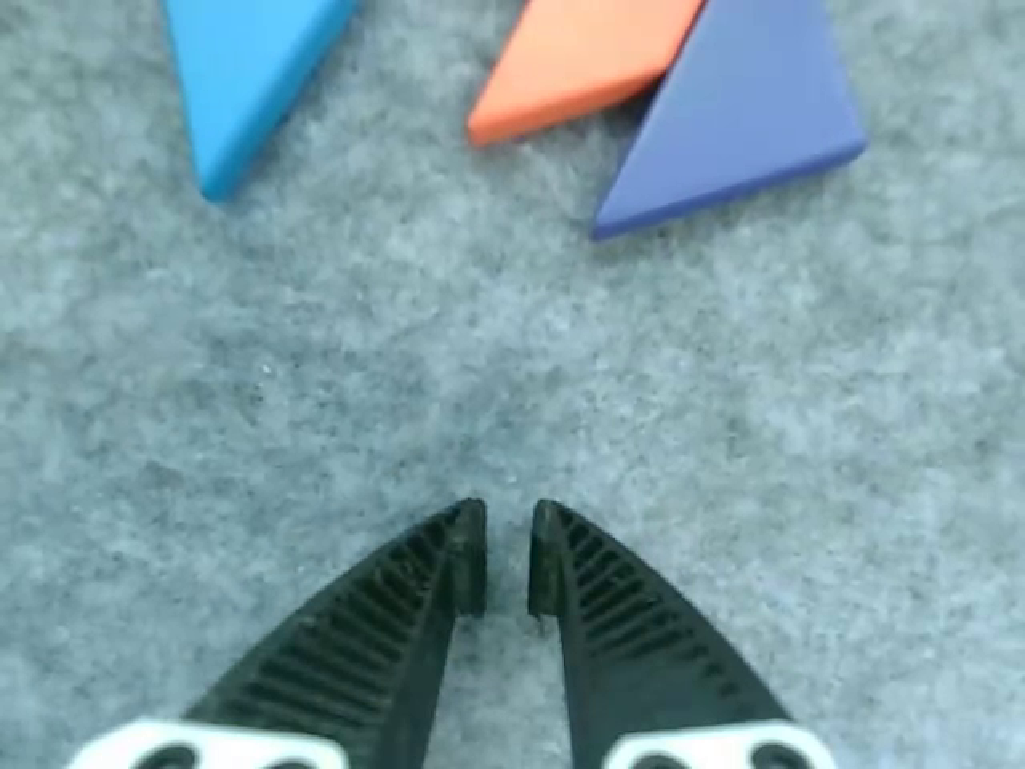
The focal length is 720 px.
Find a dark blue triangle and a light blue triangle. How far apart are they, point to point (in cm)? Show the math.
Dark blue triangle: pixel (739, 112), depth: about 11.4 cm
Light blue triangle: pixel (242, 66), depth: about 11.7 cm
Offset across the image: about 8.0 cm
Depth offset = 11.7 - 11.4 = 0.3 cm
Total distance = sqrt(offset across the image^2 + depth offset^2) = sqrt(8.0^2 + 0.3^2) = 8.0 cm
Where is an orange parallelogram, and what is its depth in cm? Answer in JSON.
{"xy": [586, 55], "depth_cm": 11.5}
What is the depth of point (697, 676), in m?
0.085
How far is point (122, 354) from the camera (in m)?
0.124
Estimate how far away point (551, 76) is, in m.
0.115
